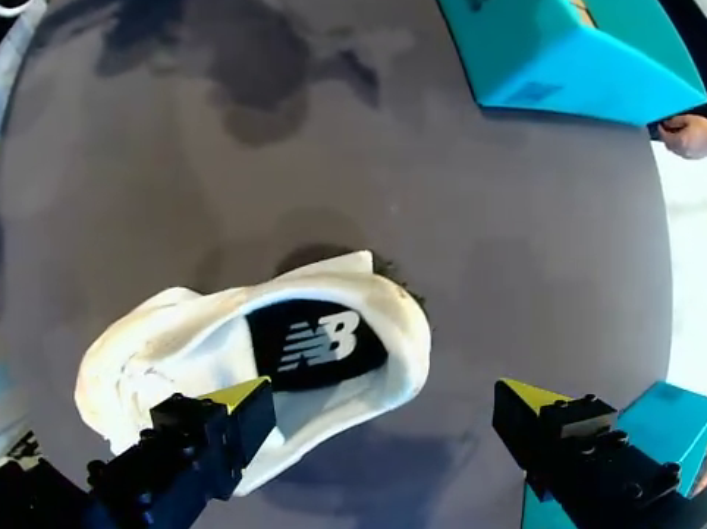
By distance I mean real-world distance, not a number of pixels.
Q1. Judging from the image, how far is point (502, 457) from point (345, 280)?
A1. 274 mm

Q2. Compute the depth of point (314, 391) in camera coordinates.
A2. 182 mm

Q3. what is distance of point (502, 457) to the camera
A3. 254 mm

